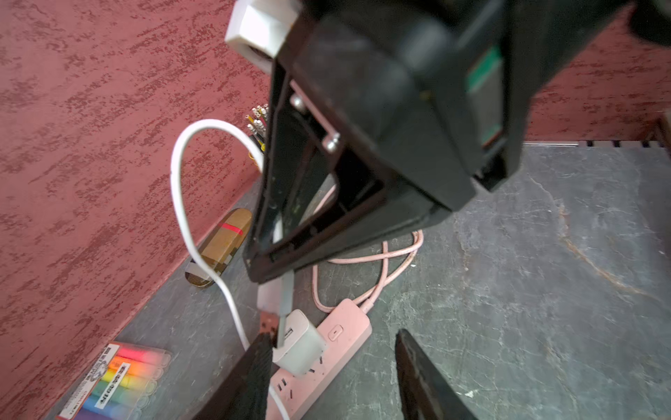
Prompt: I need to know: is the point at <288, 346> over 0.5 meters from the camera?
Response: no

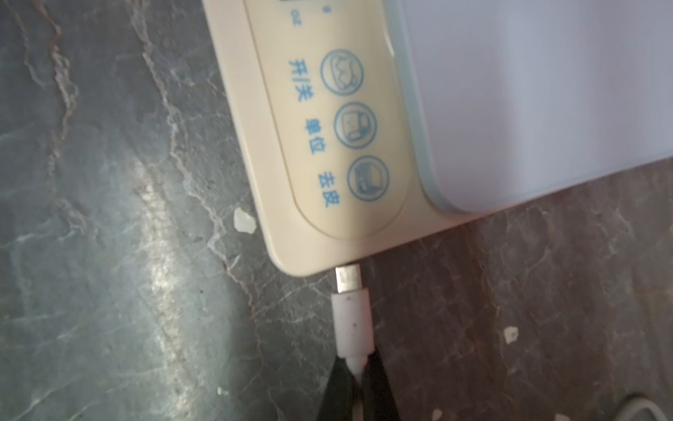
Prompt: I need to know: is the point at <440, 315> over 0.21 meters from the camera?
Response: no

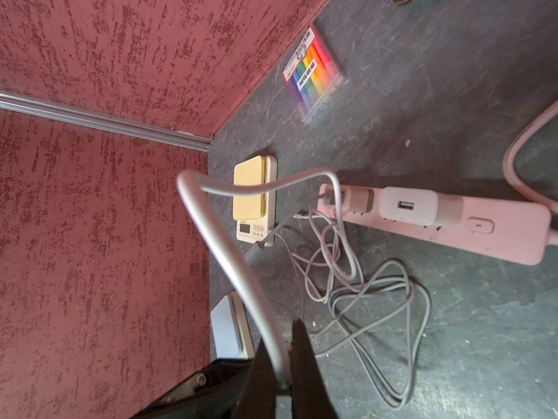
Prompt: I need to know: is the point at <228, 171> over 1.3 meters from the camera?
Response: no

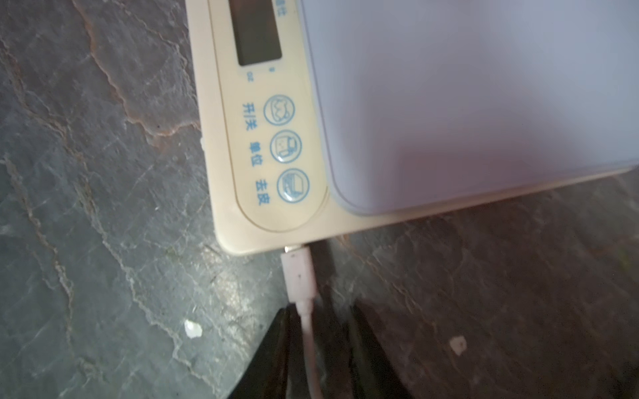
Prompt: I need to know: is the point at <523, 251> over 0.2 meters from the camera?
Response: no

